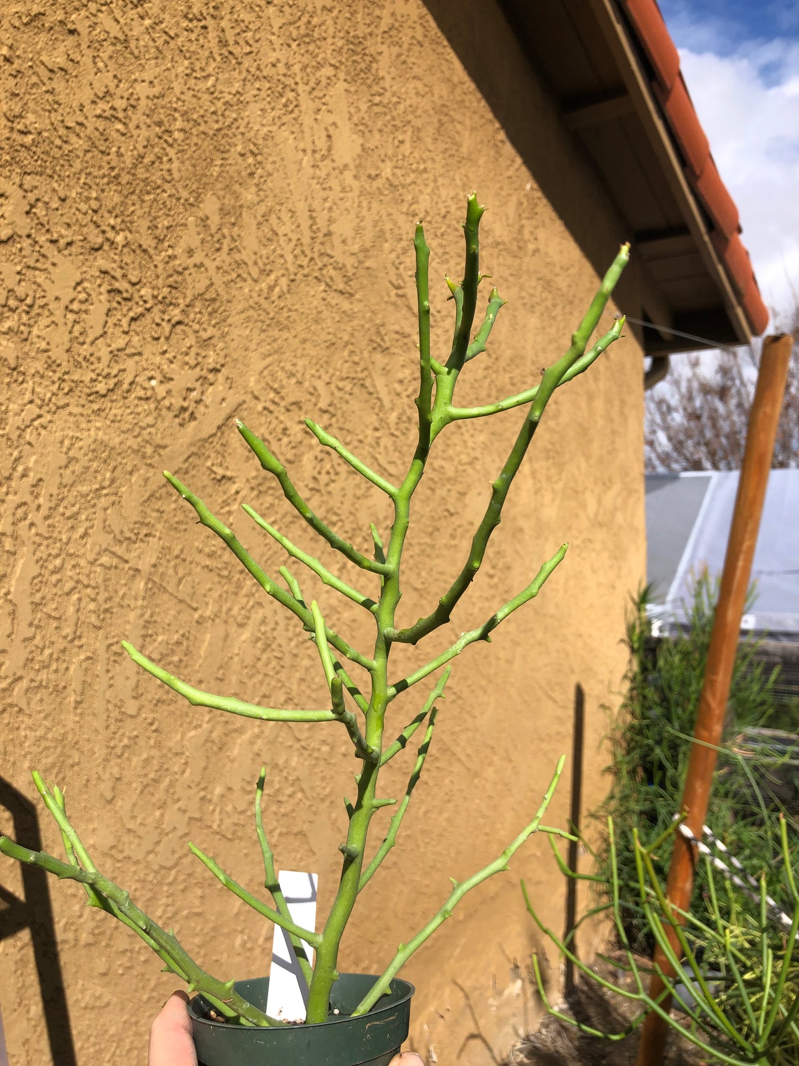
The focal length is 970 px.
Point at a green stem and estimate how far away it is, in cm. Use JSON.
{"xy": [455, 901], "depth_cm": 50.5}
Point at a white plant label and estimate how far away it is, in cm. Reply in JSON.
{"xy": [283, 950], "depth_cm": 50.8}
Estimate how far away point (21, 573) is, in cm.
66.9
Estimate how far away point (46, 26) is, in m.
0.70
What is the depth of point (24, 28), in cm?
68.0
